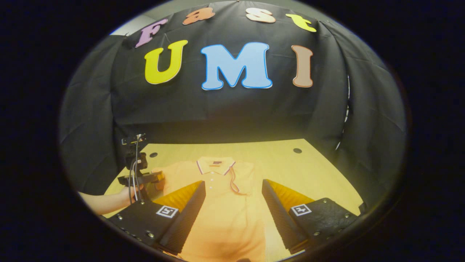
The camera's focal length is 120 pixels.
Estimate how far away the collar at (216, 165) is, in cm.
54.0
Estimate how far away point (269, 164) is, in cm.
49.6
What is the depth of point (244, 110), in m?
0.590
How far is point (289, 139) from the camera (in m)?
0.705
